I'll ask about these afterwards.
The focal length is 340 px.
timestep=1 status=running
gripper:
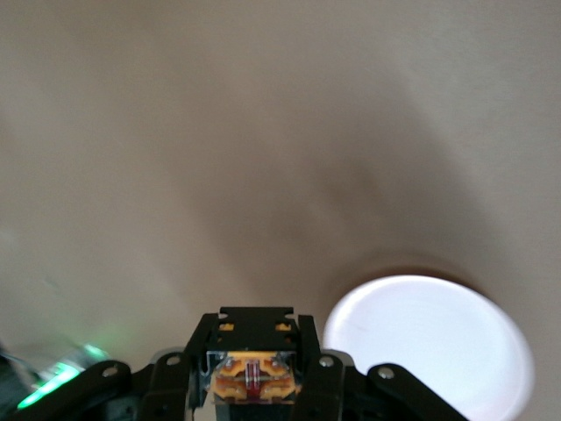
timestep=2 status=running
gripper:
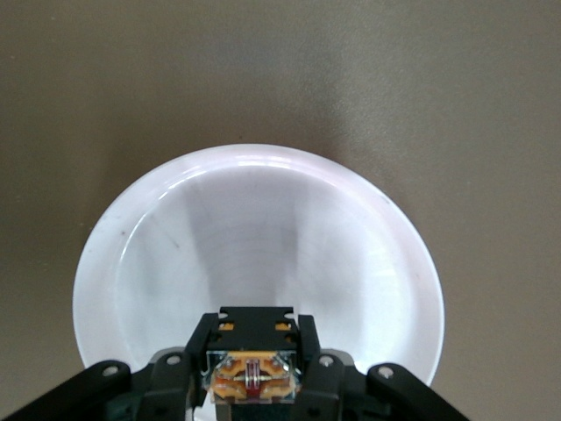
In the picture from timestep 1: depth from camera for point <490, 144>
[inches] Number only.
11.2
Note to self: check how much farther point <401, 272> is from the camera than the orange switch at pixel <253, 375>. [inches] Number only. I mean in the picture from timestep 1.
8.3
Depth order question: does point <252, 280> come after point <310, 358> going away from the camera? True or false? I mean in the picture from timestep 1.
true
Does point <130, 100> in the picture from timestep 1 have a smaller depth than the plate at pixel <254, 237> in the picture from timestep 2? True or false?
false
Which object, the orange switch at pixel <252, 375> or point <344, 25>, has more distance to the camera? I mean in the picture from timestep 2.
point <344, 25>
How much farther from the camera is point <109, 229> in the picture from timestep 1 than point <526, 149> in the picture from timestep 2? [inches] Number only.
12.2
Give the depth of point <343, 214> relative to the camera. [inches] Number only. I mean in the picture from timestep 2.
6.5
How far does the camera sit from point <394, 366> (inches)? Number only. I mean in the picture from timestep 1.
4.3
